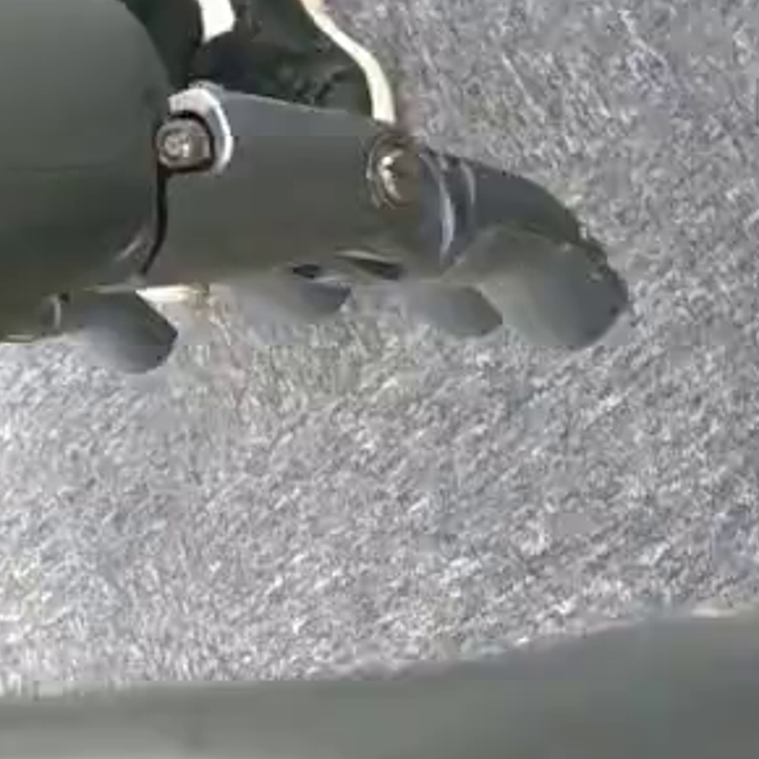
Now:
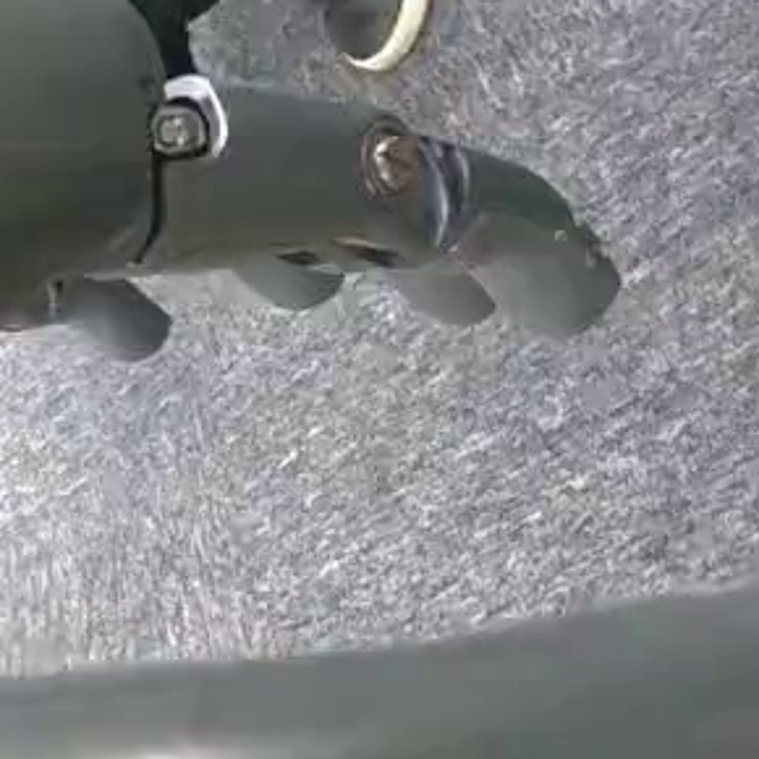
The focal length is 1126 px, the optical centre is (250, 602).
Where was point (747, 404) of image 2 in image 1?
[726, 528]
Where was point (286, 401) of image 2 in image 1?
[270, 528]
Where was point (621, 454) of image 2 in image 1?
[605, 577]
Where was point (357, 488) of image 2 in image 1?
[344, 614]
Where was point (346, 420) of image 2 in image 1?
[330, 546]
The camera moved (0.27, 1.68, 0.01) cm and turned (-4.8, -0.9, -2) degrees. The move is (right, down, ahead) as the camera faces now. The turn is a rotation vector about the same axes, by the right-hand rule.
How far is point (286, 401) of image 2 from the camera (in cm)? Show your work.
In image 1: (270, 528)
Lens distortion: small
With the camera's turn undone = (270, 528) rotated by (4.8, 0.9, 2) degrees = (292, 434)
Disparity in y = 434 - 401 = 33 px
Pixels from centre = 434 - 602 = -168 px
Depth = (focal length * move down - pixels from centre * move ahead) / disparity = (1126 * 1.68 - (-168) * 0.01) / 33 = (1891.68 - (-1.68)) / 33 = 1893.36 / 33 = 57.4 cm
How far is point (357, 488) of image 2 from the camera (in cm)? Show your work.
In image 1: (344, 614)
Lens distortion: small
With the camera's turn undone = (344, 614) rotated by (4.8, 0.9, 2) degrees = (363, 523)
Disparity in y = 523 - 488 = 35 px
Pixels from centre = 523 - 602 = -79 px
Depth = (focal length * move down - pixels from centre * move ahead) / disparity = (1126 * 1.68 - (-79) * 0.01) / 35 = (1891.68 - (-0.79)) / 35 = 1892.47 / 35 = 54.1 cm
